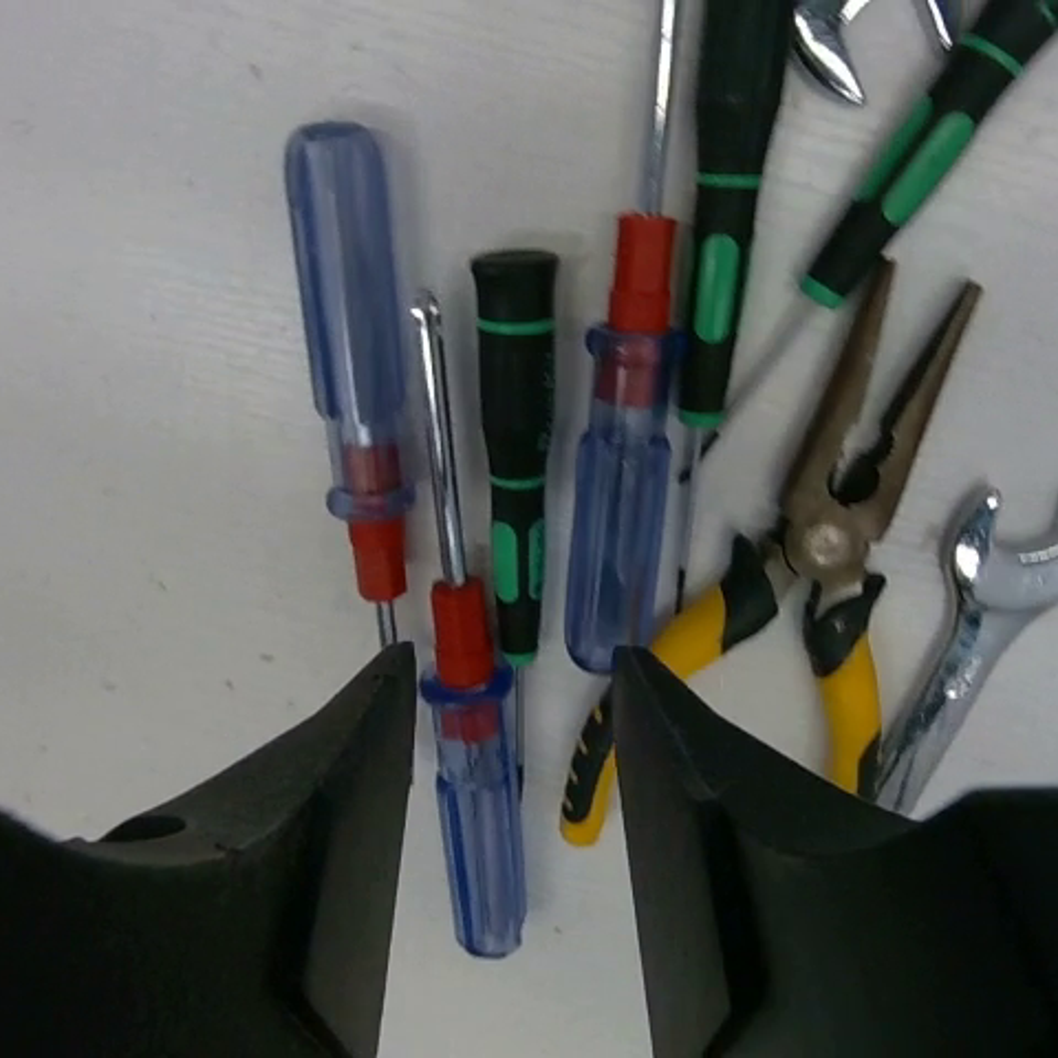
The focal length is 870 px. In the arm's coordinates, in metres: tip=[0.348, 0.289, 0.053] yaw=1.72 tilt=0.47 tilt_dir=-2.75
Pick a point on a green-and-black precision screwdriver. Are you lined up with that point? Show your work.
Green-and-black precision screwdriver: at (514, 281)
Where the gripper would land: (541, 545)
Error right in the picture ≈ -0.005 m
Error up in the picture ≈ 0.059 m
Picture right, in the arm's axes = (cos(yaw), sin(yaw)) = (cos(1.72), sin(1.72)) = (-0.149, 0.989)
Picture up, in the arm's axes = (-sin(yaw), cos(yaw)) = (-0.989, -0.149)
Move = error right × picture right + error up × picture up = -0.005 × (-0.149, 0.989) + 0.059 × (-0.989, -0.149) = (-0.058, -0.014) m
Target = tip + move = (0.348, 0.289) + (-0.058, -0.014) = (0.290, 0.275) m
Length of the move = √((-0.058)² + (-0.014)²) = 0.060 m
Lined up (within 0.02 m)? 0.060 ≥ 0.02, so no
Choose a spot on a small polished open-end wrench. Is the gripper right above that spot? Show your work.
Small polished open-end wrench: at (1008, 585)
Where the gripper would land: (541, 545)
Error right in the picture ≈ 0.107 m
Error up in the picture ≈ -0.009 m
Picture right, in the arm's axes = (cos(yaw), sin(yaw)) = (cos(1.72), sin(1.72)) = (-0.149, 0.989)
Picture up, in the arm's axes = (-sin(yaw), cos(yaw)) = (-0.989, -0.149)
Move = error right × picture right + error up × picture up = 0.107 × (-0.149, 0.989) + (-0.009) × (-0.989, -0.149) = (-0.007, 0.107) m
Target = tip + move = (0.348, 0.289) + (-0.007, 0.107) = (0.341, 0.396) m
Length of the move = √((-0.007)² + 0.107²) = 0.107 m
Lined up (within 0.02 m)? 0.107 ≥ 0.02, so no
